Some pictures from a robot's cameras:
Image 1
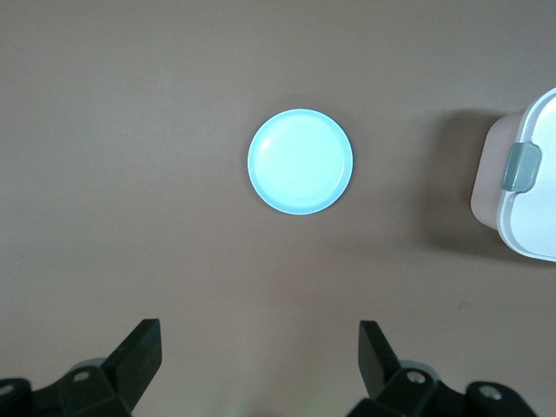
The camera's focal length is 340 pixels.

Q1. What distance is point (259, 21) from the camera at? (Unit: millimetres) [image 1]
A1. 581 millimetres

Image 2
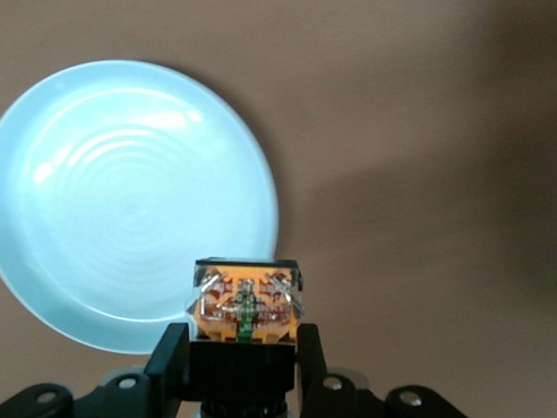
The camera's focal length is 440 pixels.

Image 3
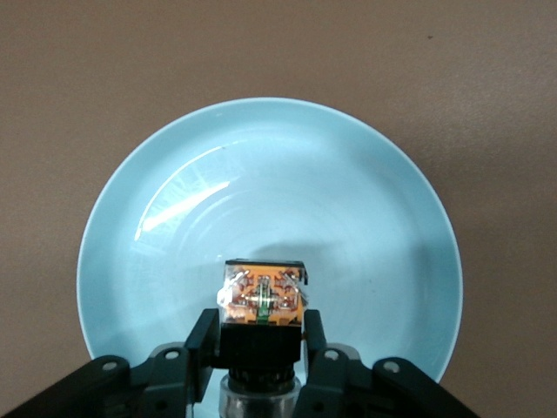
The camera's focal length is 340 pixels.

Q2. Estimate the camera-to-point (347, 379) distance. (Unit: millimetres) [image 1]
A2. 679 millimetres

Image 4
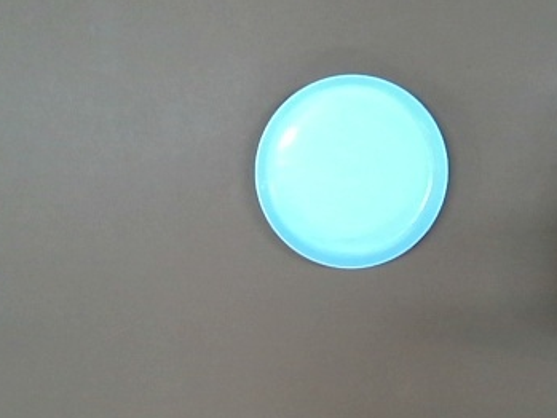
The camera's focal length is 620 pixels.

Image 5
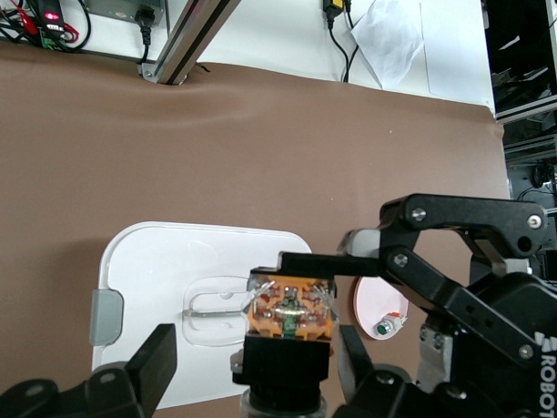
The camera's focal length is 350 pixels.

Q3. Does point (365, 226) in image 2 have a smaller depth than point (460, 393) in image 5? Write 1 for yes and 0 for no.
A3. 0

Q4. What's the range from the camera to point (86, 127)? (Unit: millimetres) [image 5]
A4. 571 millimetres

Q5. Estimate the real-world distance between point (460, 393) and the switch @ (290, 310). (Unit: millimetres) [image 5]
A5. 69 millimetres

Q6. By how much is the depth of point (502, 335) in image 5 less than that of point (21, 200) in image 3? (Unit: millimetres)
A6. 33 millimetres

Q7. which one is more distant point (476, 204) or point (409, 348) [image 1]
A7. point (409, 348)

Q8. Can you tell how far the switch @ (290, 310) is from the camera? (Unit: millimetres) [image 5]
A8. 148 millimetres

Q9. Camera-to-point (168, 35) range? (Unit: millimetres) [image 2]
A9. 260 millimetres

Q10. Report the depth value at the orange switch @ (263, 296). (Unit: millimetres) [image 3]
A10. 145 millimetres

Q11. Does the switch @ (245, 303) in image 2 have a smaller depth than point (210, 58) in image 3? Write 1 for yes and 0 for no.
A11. 1

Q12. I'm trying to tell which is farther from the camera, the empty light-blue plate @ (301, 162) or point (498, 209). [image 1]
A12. the empty light-blue plate @ (301, 162)

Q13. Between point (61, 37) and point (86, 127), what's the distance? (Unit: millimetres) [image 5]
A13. 142 millimetres

